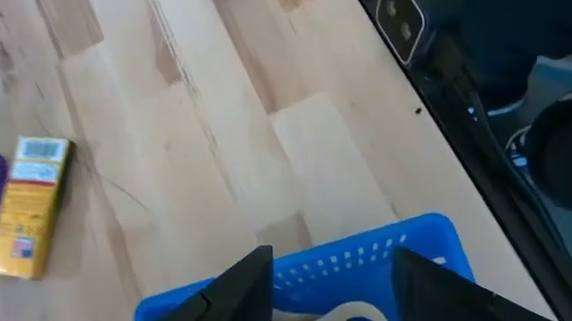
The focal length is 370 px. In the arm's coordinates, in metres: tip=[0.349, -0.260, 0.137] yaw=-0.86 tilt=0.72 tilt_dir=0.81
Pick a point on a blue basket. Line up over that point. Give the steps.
Blue basket: at (334, 274)
Going straight down, the gripper lands at: (332, 305)
Error right in the picture ≈ 0.002 m
Error up in the picture ≈ 0.016 m
Picture right, in the arm's axes = (cos(yaw), sin(yaw)) = (cos(-0.86), sin(-0.86)) = (0.652, -0.758)
Picture up, in the arm's axes = (-sin(yaw), cos(yaw)) = (0.758, 0.652)
Move = error right × picture right + error up × picture up = 0.002 × (0.652, -0.758) + 0.016 × (0.758, 0.652) = (0.013, 0.009) m
Target = tip + move = (0.349, -0.260) + (0.013, 0.009) = (0.362, -0.251) m
Distance to move = √(0.013² + 0.009²) = 0.016 m
Lined up to begin with (within 0.02 m)? 0.016 < 0.02, so yes
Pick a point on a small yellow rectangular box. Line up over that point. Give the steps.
Small yellow rectangular box: at (19, 243)
Going straight down, the gripper lands at: (332, 305)
Error right in the picture ≈ -0.200 m
Error up in the picture ≈ 0.038 m
Picture right, in the arm's axes = (cos(yaw), sin(yaw)) = (cos(-0.86), sin(-0.86)) = (0.652, -0.758)
Picture up, in the arm's axes = (-sin(yaw), cos(yaw)) = (0.758, 0.652)
Move = error right × picture right + error up × picture up = -0.200 × (0.652, -0.758) + 0.038 × (0.758, 0.652) = (-0.102, 0.176) m
Target = tip + move = (0.349, -0.260) + (-0.102, 0.176) = (0.247, -0.084) m
Distance to move = √((-0.102)² + 0.176²) = 0.203 m
Lined up to begin with (within 0.02 m)? 0.203 ≥ 0.02, so no
